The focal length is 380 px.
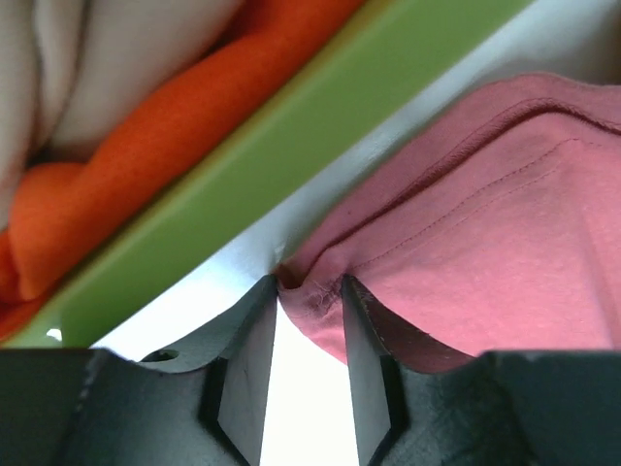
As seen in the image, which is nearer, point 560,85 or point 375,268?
point 560,85

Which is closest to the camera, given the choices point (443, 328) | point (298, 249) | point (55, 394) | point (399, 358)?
point (55, 394)

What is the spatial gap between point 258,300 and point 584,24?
0.389 ft

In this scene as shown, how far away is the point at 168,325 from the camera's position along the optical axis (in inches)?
6.46

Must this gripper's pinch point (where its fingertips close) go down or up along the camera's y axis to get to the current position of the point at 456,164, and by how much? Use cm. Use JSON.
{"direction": "up", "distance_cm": 4.1}

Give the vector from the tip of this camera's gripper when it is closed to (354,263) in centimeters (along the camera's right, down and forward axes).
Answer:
(1.8, -0.8, -0.7)

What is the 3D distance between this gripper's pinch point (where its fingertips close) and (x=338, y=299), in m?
0.015

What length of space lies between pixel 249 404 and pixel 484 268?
0.327 ft

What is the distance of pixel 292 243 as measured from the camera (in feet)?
0.455

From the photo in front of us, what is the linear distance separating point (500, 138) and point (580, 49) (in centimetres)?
3.0

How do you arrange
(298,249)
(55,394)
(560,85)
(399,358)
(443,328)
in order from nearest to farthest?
(55,394)
(399,358)
(560,85)
(298,249)
(443,328)

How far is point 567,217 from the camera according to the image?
131mm

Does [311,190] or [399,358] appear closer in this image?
[399,358]

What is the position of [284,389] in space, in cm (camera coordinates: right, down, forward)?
(-1.2, 7.3, 18.5)

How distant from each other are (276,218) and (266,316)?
0.111 feet

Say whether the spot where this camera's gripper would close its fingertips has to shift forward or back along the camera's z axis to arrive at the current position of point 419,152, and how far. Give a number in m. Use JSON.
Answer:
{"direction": "back", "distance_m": 0.030}

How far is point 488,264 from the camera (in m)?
0.143

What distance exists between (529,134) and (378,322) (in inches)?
3.03

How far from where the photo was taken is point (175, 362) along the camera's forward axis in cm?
6.6

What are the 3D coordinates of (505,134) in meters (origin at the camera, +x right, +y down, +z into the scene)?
(0.061, -0.032, 0.117)

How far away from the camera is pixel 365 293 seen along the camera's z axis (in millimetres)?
118

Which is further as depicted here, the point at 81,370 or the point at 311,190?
the point at 311,190

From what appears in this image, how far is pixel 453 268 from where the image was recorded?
0.144 meters

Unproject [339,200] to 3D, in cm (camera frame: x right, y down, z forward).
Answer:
(1.0, -1.3, 12.9)

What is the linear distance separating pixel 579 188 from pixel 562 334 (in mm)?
72

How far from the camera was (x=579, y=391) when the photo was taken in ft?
0.103

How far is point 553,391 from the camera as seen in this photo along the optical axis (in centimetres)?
3.1
